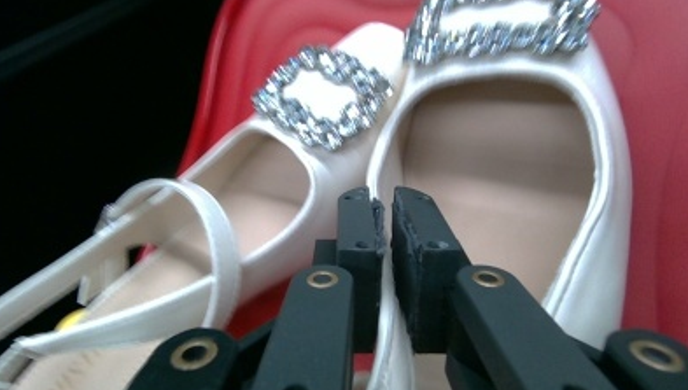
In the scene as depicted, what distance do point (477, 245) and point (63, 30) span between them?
3.486 feet

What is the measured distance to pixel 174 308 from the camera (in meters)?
0.104

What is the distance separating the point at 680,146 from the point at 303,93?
134 millimetres

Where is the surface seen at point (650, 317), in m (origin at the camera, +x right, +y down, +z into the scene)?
(0.096, 0.039, 0.116)

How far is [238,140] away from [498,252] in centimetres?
11.8

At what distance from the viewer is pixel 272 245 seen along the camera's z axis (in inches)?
5.32

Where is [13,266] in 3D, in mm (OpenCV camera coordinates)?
(-780, 169, 904)

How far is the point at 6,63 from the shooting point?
30.91 inches

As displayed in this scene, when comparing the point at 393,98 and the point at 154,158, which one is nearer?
the point at 393,98

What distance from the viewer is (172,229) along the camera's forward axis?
17.3 cm

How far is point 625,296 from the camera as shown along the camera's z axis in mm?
121

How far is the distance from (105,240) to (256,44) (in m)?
0.148

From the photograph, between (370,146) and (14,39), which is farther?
(14,39)

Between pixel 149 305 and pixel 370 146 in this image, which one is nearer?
pixel 149 305

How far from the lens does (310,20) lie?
222mm

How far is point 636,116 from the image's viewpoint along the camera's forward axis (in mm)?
131

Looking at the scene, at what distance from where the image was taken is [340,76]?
0.495 feet
